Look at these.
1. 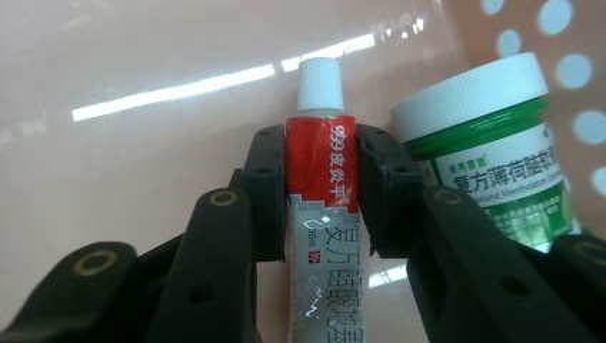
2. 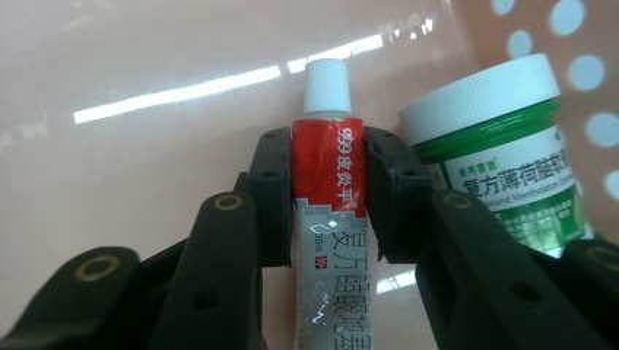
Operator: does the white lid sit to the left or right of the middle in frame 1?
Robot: right
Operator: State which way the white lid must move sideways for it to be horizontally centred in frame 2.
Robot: left
